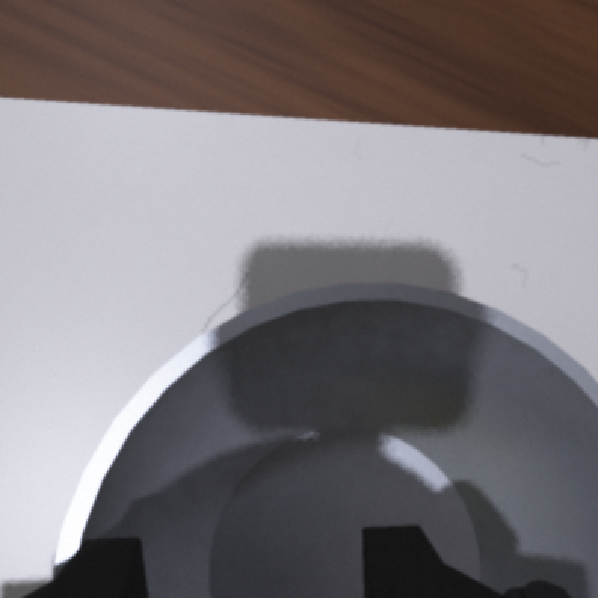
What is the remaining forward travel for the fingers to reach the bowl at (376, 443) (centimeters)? roughly 5.2 cm
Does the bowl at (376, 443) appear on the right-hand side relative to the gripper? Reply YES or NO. YES
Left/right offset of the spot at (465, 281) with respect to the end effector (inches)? 1.8 in right
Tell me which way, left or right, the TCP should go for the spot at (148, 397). left
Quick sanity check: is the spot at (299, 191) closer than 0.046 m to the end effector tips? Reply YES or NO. NO
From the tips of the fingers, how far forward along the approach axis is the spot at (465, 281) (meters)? roughly 0.075 m
